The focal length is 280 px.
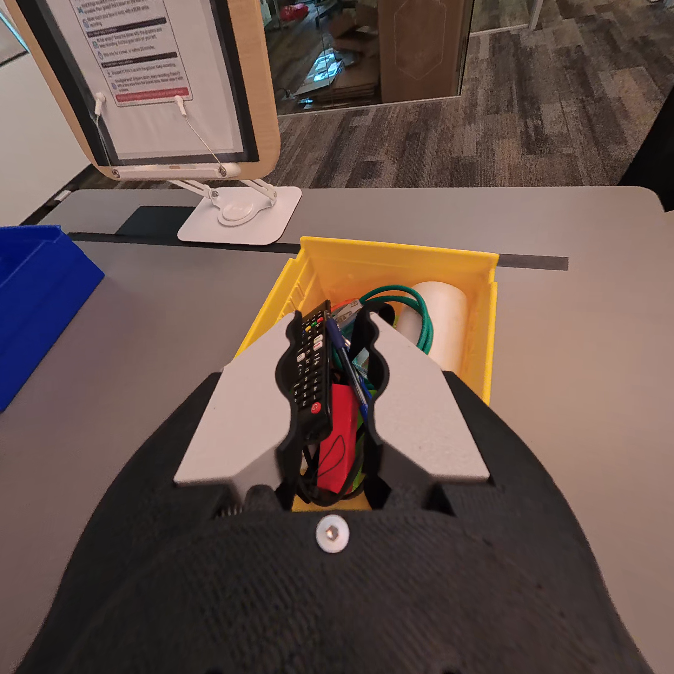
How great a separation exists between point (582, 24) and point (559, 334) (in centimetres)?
380.9

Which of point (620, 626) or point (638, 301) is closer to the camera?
point (620, 626)

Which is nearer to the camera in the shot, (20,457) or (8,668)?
(8,668)

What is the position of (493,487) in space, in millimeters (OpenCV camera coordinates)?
(34, 33, 61)

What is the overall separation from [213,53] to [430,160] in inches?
71.34

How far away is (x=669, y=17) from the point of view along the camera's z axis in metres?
2.169

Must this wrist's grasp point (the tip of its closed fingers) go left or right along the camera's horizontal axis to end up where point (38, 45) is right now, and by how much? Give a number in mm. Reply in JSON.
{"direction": "left", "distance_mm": 380}

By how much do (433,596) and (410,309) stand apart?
0.883ft

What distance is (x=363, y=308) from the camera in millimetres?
267

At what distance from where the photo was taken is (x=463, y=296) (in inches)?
11.80

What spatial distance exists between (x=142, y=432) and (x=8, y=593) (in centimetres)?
17.9

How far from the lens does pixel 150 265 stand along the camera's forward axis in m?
0.526

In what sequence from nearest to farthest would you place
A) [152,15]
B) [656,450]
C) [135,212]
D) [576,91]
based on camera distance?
[656,450], [152,15], [135,212], [576,91]

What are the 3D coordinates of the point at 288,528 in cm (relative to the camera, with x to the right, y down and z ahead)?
(-0.9, 3.4, 5.1)

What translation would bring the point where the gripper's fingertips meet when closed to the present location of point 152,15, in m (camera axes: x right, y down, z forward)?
(-0.197, -0.333, 0.152)

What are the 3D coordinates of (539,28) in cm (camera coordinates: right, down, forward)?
(179.1, -272.2, 249.8)

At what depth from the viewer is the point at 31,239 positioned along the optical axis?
0.486 metres

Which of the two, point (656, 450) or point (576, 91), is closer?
point (656, 450)

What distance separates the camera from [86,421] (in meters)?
0.375

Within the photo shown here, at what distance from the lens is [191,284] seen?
478 millimetres

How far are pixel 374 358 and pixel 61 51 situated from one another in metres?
0.576

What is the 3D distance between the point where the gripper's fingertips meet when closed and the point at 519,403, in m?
0.252

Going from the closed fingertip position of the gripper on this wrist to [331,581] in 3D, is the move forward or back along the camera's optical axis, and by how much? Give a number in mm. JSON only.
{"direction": "back", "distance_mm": 108}

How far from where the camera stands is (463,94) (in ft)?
7.022

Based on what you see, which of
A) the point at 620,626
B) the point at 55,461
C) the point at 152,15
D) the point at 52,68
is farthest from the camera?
the point at 52,68

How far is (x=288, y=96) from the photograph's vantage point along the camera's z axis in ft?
9.081

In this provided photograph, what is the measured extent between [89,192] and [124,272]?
1.293 feet
